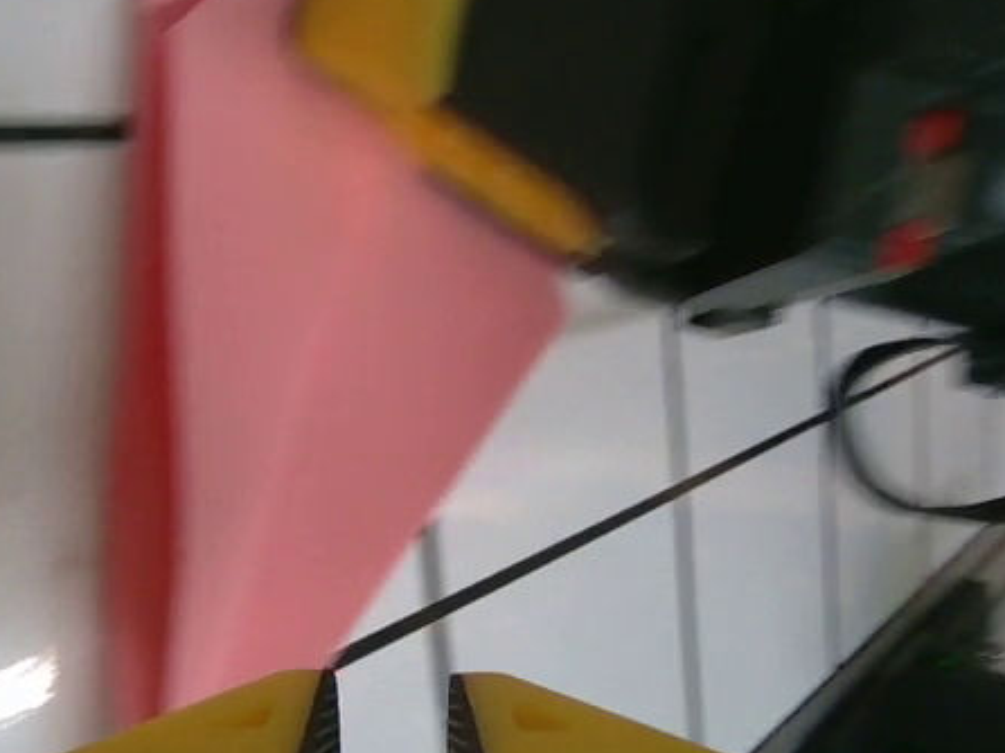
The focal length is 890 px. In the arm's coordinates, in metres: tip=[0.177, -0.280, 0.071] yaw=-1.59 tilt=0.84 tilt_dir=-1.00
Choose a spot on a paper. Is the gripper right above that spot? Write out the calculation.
Paper: at (296, 359)
Going straight down, the gripper lands at: (113, 590)
Error right in the image ≈ 0.036 m
Error up in the image ≈ 0.037 m
Image right, in the arm's axes = (cos(yaw), sin(yaw)) = (cos(-1.59), sin(-1.59)) = (-0.019, -1.000)
Image up, in the arm's axes = (-sin(yaw), cos(yaw)) = (1.000, -0.019)
Move = error right × image right + error up × image up = 0.036 × (-0.019, -1.000) + 0.037 × (1.000, -0.019) = (0.036, -0.037) m
Target = tip + move = (0.177, -0.280) + (0.036, -0.037) = (0.213, -0.317) m
Distance to move = √(0.036² + (-0.037)²) = 0.052 m
Lined up (within 0.02 m)? 0.052 ≥ 0.02, so no
